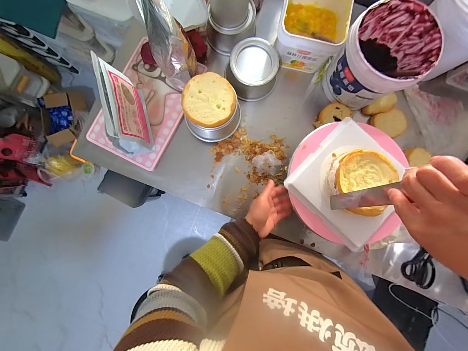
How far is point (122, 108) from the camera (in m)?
0.479
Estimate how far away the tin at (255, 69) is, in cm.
58.6
